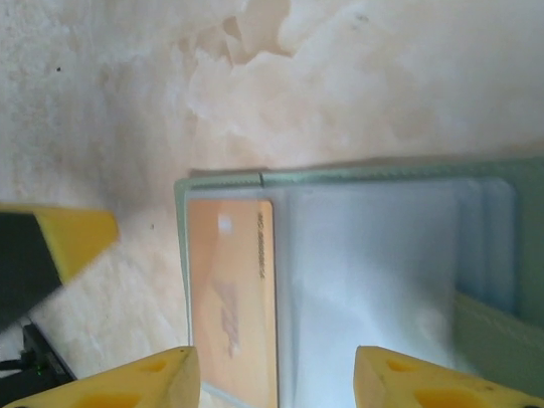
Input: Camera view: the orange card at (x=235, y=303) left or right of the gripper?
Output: Left
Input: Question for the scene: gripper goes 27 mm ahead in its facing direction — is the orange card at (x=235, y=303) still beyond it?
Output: Yes
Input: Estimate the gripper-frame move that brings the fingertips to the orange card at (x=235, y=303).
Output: 17 mm to the left; 35 mm down; 67 mm forward
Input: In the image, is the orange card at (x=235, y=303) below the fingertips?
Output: No
